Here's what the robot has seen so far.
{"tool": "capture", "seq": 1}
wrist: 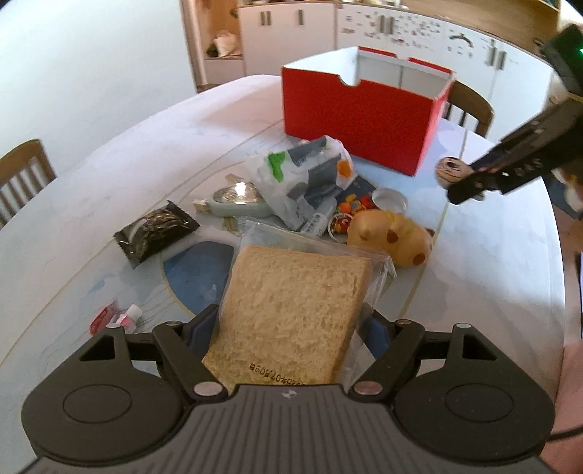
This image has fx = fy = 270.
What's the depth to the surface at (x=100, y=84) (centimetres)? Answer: 80.6
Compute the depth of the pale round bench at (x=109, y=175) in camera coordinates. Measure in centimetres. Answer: 37.7
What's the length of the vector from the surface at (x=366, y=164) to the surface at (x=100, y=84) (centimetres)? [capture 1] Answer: 120.8
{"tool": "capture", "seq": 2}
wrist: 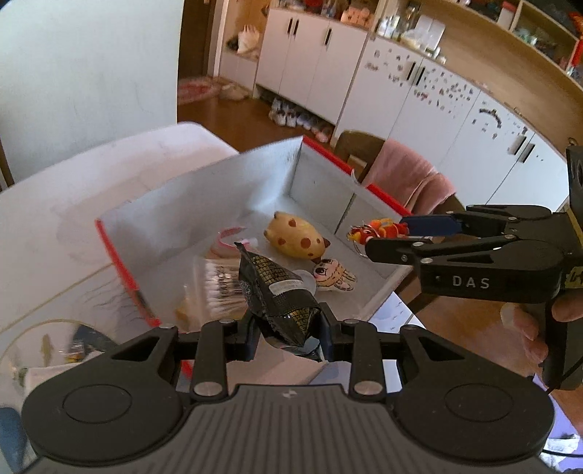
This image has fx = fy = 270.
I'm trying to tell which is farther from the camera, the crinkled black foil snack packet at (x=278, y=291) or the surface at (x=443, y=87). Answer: surface at (x=443, y=87)
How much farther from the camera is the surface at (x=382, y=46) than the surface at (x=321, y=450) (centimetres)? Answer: 132.3
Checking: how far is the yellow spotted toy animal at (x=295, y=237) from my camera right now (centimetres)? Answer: 31.3
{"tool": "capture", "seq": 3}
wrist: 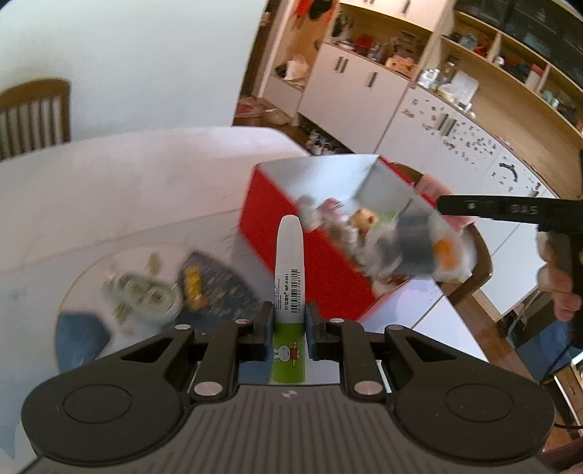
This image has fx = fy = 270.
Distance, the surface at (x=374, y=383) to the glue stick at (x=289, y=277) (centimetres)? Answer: 8.1
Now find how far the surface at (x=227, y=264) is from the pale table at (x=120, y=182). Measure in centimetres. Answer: 23.3
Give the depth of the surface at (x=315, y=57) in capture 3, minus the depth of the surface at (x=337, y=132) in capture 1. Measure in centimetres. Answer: 200.2
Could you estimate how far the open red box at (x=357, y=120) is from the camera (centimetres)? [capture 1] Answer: 31.3
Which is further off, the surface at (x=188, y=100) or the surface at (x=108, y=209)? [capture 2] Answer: surface at (x=188, y=100)
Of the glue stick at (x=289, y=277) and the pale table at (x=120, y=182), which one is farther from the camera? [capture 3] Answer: pale table
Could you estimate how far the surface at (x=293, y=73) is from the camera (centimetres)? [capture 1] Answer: 31.1
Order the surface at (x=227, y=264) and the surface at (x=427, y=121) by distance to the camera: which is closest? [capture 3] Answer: surface at (x=227, y=264)
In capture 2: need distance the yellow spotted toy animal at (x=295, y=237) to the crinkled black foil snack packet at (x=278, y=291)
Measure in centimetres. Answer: 20.1
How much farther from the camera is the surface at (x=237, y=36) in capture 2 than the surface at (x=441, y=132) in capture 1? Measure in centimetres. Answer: 179.7
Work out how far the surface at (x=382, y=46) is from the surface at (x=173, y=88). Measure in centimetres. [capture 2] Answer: 134.0
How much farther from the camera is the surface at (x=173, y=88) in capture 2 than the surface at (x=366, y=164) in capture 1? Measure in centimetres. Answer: 71.4
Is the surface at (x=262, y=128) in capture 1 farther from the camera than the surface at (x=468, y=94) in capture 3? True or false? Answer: false
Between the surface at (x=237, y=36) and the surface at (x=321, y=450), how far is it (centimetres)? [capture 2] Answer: 316.7
